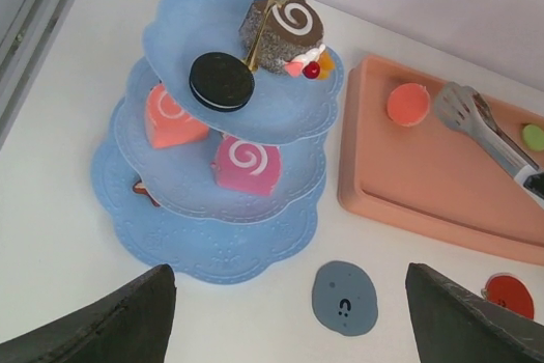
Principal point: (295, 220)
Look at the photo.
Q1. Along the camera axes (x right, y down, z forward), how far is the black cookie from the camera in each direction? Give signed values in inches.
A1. [-2.1, -4.0, 12.4]

